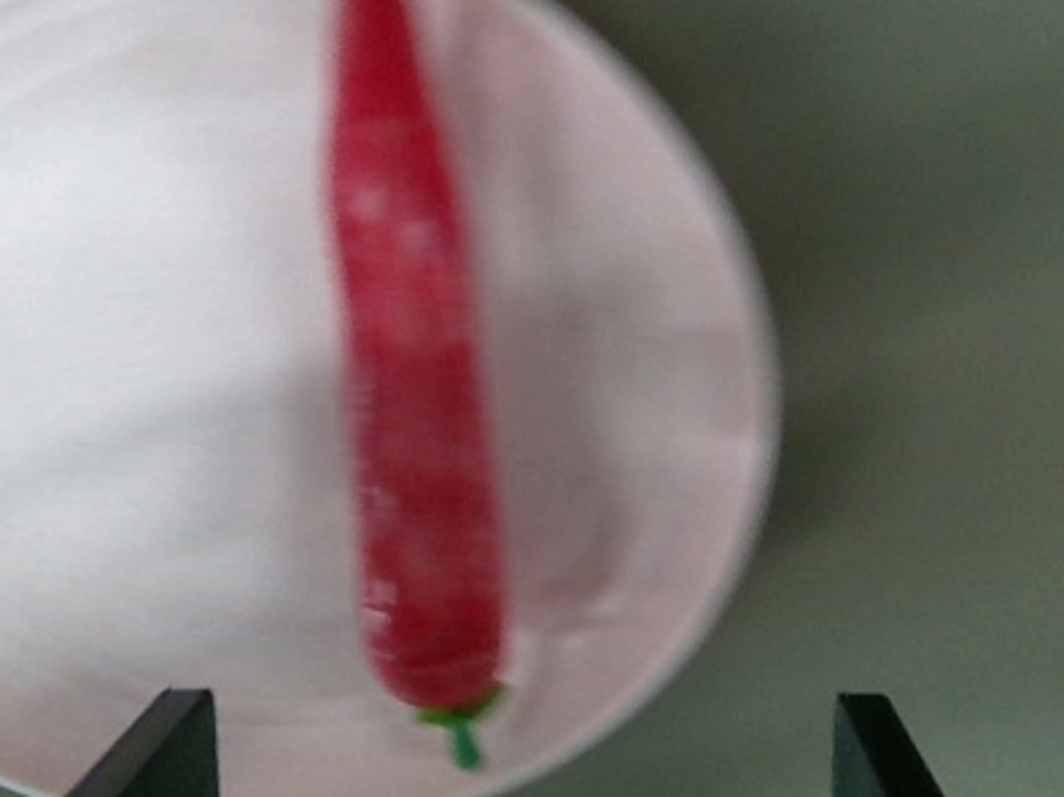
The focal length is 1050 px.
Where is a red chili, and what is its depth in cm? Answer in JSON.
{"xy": [416, 337], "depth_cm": 17.9}
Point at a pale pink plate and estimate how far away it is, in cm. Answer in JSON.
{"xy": [49, 337], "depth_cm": 20.3}
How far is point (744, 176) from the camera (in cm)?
20.4
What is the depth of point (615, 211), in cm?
19.3
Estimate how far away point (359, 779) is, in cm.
23.2
